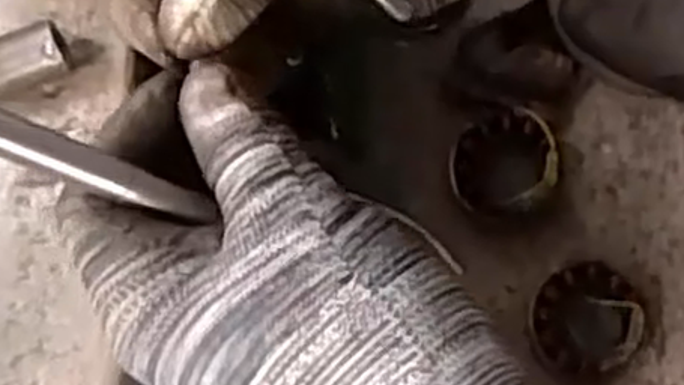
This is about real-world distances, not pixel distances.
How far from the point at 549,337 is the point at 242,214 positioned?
0.528m

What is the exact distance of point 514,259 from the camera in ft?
2.668

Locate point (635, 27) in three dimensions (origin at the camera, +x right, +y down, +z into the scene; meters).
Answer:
(0.230, -0.129, 0.800)

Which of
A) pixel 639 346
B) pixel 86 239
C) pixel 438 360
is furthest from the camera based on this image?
pixel 639 346

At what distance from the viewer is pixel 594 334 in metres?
0.774

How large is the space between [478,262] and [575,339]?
0.308 ft

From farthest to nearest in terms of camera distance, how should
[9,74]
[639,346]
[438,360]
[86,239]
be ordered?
1. [639,346]
2. [9,74]
3. [86,239]
4. [438,360]

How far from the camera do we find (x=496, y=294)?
2.630ft

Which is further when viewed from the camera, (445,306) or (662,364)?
(662,364)

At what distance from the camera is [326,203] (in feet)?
0.908

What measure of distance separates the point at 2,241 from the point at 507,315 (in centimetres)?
47.0

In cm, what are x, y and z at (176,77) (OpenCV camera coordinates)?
(-4.8, -3.4, 31.6)

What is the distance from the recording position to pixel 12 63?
40.3cm

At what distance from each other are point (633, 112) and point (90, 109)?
0.542 m

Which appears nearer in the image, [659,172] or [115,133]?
[115,133]

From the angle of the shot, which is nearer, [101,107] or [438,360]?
[438,360]

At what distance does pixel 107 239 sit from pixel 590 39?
58.0 cm

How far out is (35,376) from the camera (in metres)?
0.387

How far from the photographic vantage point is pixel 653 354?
0.771 m

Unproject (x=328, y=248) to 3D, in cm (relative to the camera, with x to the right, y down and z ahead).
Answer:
(-0.3, 1.4, 27.1)

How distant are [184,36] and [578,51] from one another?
1.882ft

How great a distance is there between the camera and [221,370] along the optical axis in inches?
10.84

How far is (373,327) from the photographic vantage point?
264 mm
